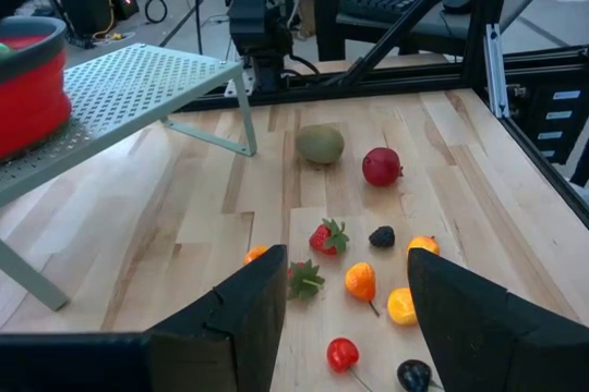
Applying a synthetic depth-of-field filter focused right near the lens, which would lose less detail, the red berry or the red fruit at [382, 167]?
the red berry
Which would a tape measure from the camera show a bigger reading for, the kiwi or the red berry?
the kiwi
